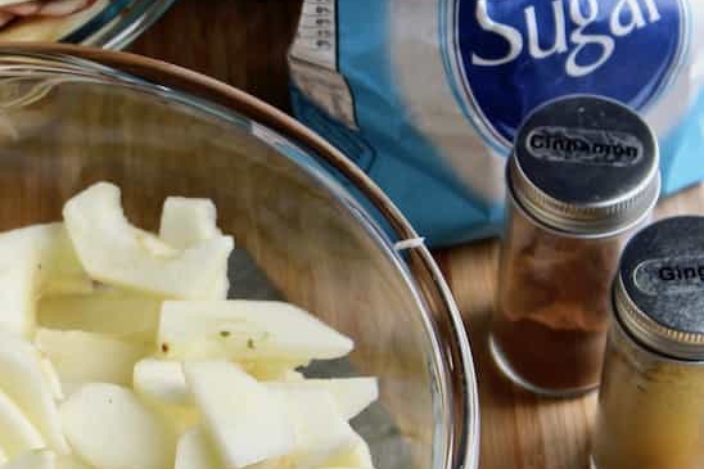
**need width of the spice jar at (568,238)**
3.7 centimetres

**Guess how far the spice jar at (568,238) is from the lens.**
77.3 centimetres

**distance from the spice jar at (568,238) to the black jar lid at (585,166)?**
2.4 centimetres

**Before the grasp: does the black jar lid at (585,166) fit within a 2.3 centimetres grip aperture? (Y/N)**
N

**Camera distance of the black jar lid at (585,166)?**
76.7 centimetres

